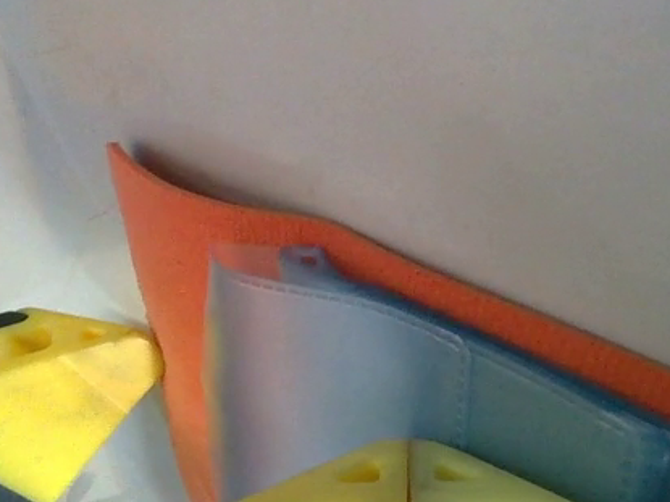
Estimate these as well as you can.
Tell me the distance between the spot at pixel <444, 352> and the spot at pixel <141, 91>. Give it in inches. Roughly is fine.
4 in
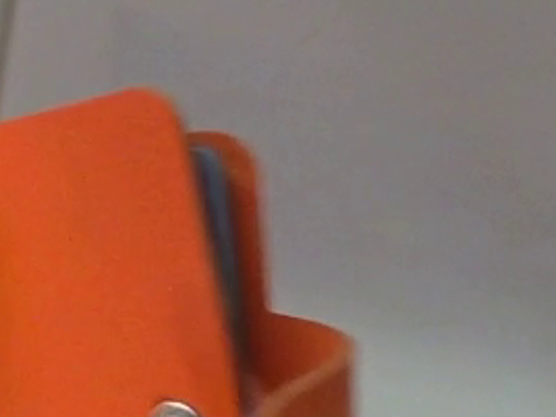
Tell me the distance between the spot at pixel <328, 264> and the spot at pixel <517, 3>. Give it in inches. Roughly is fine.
5 in
